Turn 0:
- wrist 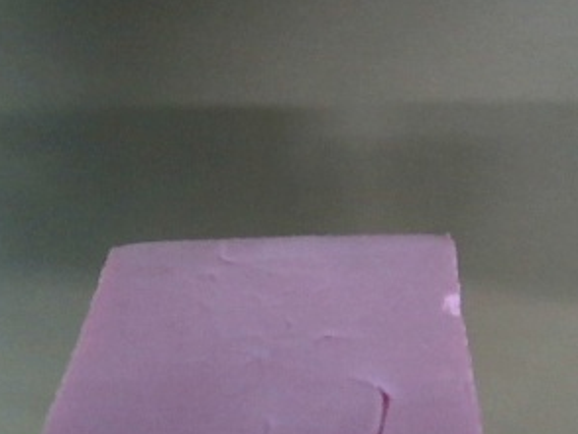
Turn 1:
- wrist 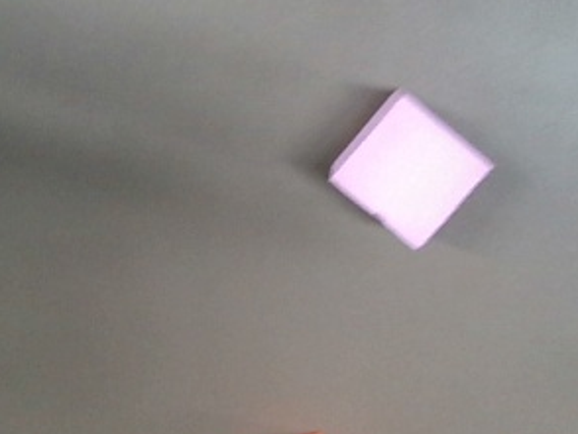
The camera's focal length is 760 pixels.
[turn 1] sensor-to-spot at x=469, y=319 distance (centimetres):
47.8
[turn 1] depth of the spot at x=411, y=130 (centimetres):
40.1
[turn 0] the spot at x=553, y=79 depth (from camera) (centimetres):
18.8
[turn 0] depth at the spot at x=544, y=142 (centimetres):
20.0
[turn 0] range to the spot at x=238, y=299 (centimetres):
13.1
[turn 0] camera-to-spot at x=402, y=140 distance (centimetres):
21.0
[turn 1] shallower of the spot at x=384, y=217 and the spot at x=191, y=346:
spot at x=384, y=217
